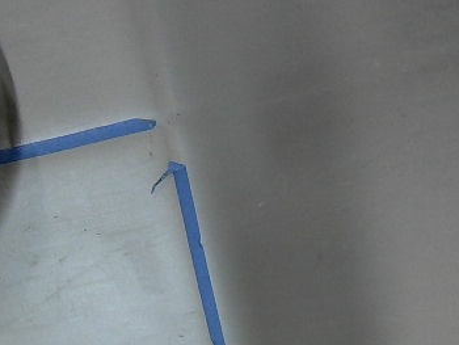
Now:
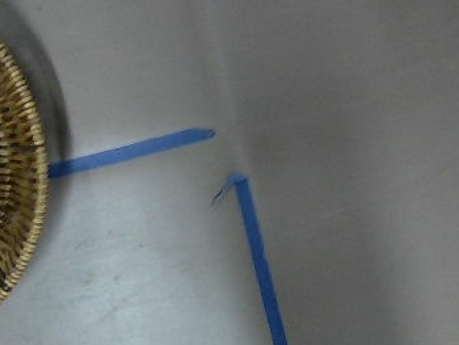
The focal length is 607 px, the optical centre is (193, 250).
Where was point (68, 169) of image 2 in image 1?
[18, 156]
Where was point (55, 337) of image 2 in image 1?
[4, 314]
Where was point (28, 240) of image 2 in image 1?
out of view
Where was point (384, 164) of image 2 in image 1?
[313, 159]
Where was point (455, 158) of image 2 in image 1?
[378, 155]
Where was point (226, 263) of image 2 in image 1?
[164, 247]
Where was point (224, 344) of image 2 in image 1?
[163, 323]
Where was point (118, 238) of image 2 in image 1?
[64, 221]
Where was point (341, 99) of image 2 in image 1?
[273, 97]
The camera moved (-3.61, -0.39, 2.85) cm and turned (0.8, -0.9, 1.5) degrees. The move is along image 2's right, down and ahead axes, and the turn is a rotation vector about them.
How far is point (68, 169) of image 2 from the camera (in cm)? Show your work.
Same point in image 1: (18, 156)
Lens distortion: small
With the camera's turn undone = (18, 156) rotated by (-0.8, 0.9, -1.5) degrees = (26, 170)
Shift in x = 26 − 68 = -42 px
Pixels from centre = 26 − 193 = -167 px
Depth = (focal length × move right − pixels from centre × move ahead) / shift = (607 × (-3.61) − (-167) × 2.85) / (-42) = (-2191.27 − (-475.95)) / (-42) = -1715.32 / (-42) = 40.8 cm
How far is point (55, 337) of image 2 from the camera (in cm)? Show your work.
Same point in image 1: (4, 314)
Lens distortion: small
With the camera's turn undone = (4, 314) rotated by (-0.8, 0.9, -1.5) degrees = (16, 327)
Shift in x = 16 − 55 = -39 px
Pixels from centre = 16 − 193 = -177 px
Depth = (focal length × move right − pixels from centre × move ahead) / shift = (607 × (-3.61) − (-177) × 2.85) / (-39) = (-2191.27 − (-504.45)) / (-39) = -1686.82 / (-39) = 43.3 cm
